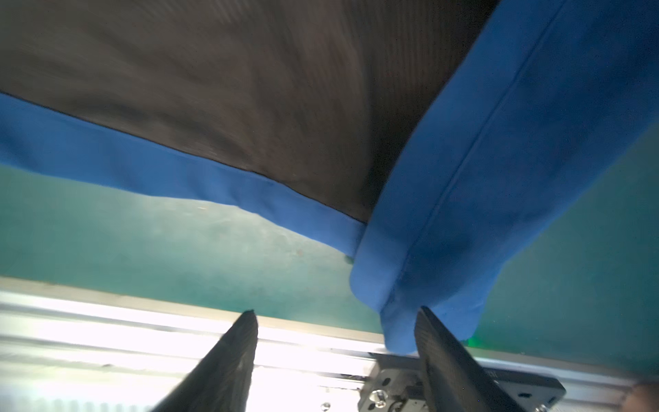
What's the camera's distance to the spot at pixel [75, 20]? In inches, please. 3.2
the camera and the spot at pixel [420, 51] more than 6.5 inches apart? no
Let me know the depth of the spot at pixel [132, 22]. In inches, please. 3.4
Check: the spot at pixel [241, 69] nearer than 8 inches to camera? yes
